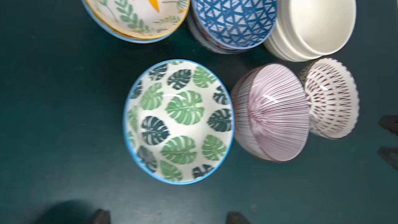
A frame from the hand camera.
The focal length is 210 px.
**Question:** Along the approach direction, how far must the gripper still advance to reach the green-leaf bowl located at (178, 121) (centimeters)? No need to be exact.
**Answer:** 16

**Question:** Does the hand's line of travel pass the green-leaf bowl located at (178, 121) at a distance of 3.8 cm or less? Yes or no?
**Answer:** No

